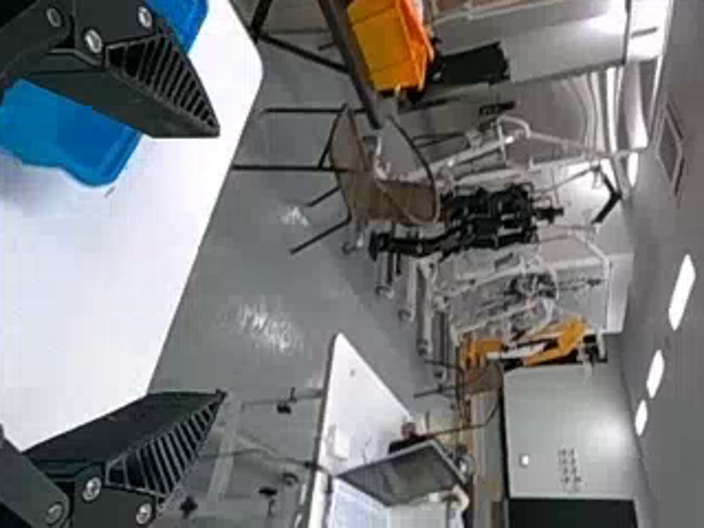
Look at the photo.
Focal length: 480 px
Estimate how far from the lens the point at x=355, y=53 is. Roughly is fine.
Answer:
Approximately 1.4m.
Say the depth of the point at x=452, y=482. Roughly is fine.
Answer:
Approximately 1.2m.
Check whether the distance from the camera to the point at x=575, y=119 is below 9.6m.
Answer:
Yes.
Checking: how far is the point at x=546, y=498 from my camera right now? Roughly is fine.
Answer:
Approximately 7.4m.
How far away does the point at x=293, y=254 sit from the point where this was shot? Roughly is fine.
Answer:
Approximately 2.5m.
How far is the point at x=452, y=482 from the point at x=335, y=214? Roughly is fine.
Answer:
Approximately 2.1m.
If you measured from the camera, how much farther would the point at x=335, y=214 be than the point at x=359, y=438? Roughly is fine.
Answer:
Approximately 1.9m.
